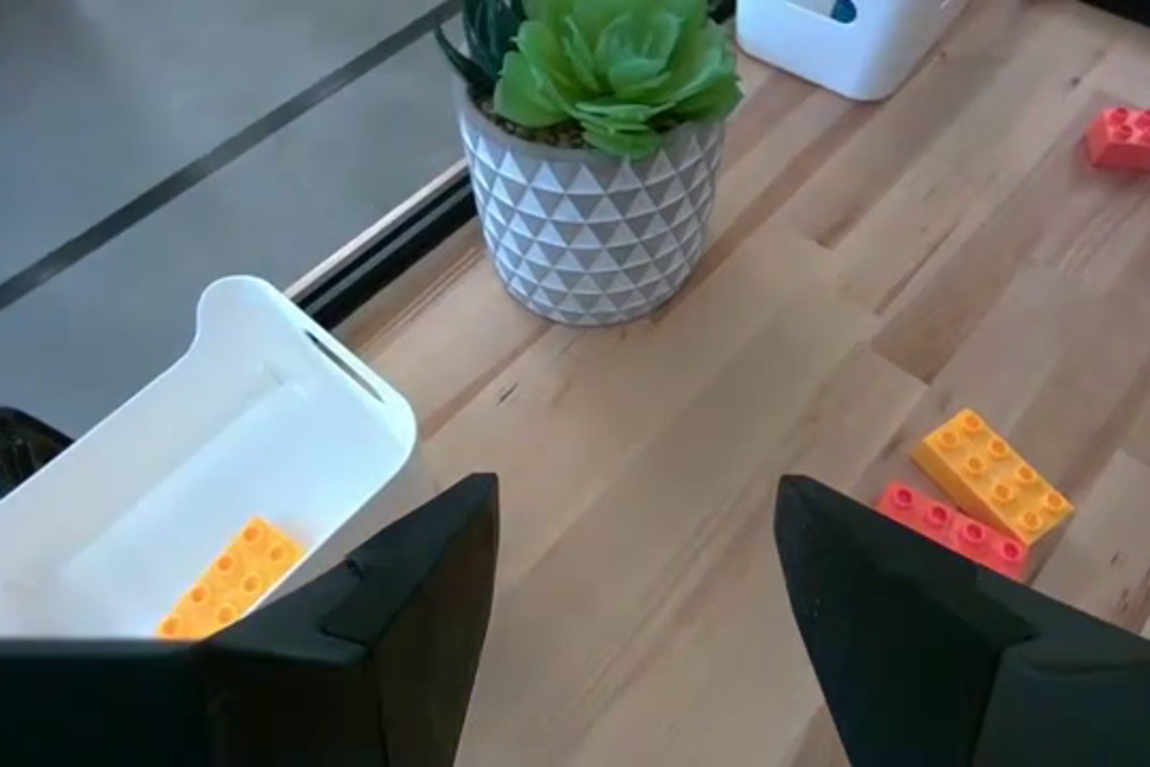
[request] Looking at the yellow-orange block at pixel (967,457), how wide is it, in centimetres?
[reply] 3.6 cm
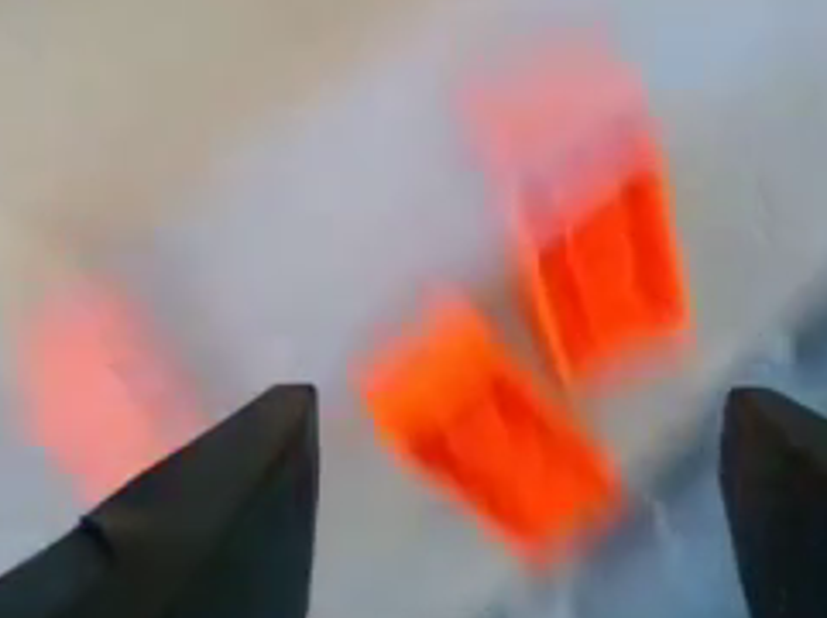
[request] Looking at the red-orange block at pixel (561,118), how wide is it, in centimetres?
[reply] 3.9 cm
